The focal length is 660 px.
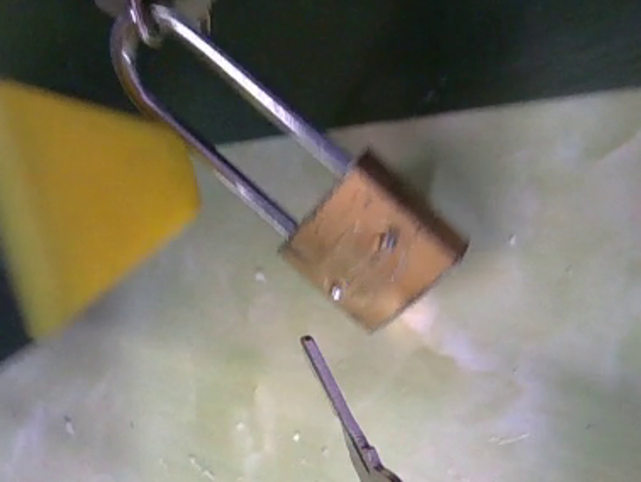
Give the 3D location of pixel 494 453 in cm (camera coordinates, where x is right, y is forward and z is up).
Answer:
(3.2, 11.7, -3.9)

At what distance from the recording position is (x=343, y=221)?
11.8 centimetres

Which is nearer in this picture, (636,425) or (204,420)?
(636,425)

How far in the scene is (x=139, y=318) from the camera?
185mm

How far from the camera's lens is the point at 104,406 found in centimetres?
18.2

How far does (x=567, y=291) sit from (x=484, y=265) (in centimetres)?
1.8

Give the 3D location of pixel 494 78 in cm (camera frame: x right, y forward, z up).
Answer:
(3.6, 13.8, 3.4)

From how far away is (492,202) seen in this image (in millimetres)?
134

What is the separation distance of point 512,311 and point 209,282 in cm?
8.2

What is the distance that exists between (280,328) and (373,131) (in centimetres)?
5.1

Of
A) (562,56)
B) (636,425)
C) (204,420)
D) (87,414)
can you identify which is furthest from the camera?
(87,414)

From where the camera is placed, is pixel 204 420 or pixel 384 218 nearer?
pixel 384 218

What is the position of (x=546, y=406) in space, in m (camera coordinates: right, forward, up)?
(0.041, 0.114, -0.030)

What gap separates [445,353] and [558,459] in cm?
3.0

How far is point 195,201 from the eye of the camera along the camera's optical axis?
11.8 centimetres

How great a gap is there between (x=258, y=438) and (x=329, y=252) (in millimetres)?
55

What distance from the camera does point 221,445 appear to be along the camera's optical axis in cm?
15.5

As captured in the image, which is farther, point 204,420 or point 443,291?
point 204,420

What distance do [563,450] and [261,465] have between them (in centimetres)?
6.8

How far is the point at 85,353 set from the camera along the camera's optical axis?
0.193 m

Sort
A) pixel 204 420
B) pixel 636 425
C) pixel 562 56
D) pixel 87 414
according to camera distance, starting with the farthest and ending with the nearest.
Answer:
pixel 87 414 > pixel 204 420 > pixel 562 56 > pixel 636 425

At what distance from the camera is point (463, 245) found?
0.116 meters

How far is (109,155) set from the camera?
10.2cm
